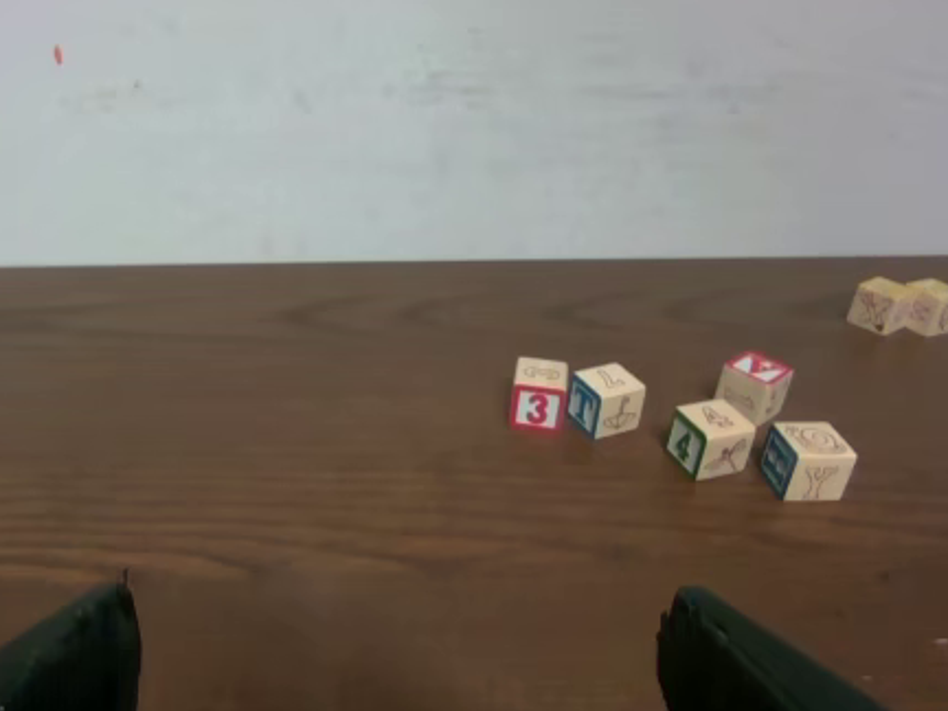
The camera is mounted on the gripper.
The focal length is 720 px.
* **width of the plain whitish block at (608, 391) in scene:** 1.6 inches
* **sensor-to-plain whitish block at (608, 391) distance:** 15.3 inches
